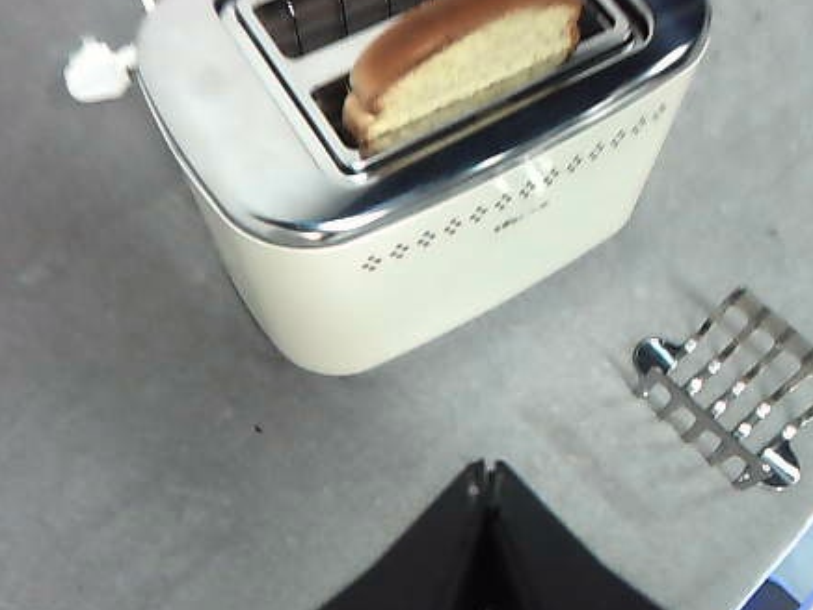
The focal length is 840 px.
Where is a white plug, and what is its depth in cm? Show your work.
Location: (97, 71)
Endpoints: (93, 100), (104, 44)
Size in the image = sqrt((104 - 93)**2 + (100 - 44)**2) = 57 px
Actual size ~ 3.7 cm
Depth = focal length * actual size / size in the image = 840 * 3.7 / 57 = 54.5 cm
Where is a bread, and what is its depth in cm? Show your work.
Location: (475, 43)
Endpoints: (434, 0), (483, 104)
Size in the image = sqrt((483 - 434)**2 + (104 - 0)**2) = 115 px
Actual size ~ 4.7 cm
Depth = focal length * actual size / size in the image = 840 * 4.7 / 115 = 34.3 cm
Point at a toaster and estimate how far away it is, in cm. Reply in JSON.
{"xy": [358, 253], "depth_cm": 34.7}
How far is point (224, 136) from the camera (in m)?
0.339
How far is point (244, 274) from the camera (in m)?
0.398
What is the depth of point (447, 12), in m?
0.332
